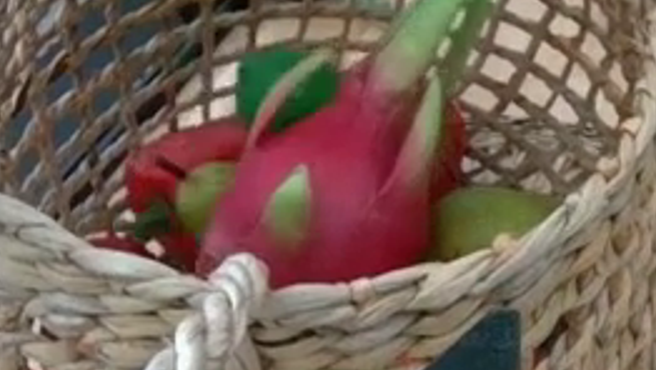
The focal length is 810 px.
What's the straight distance from the pink dragon fruit at (341, 181) over to the point at (186, 161)? Tell me briefly. Answer: It comes to 0.143 meters.
How far away does the pink dragon fruit at (341, 181) sit from the point where this was shot? Tell me briefly. Answer: Approximately 0.310 meters.
i need the depth for the point at (291, 203)
Tell me briefly. Answer: About 0.303 meters from the camera.
Camera-wise, the point at (13, 48) or the point at (354, 256), which is closer? Tell me briefly. Answer: the point at (354, 256)
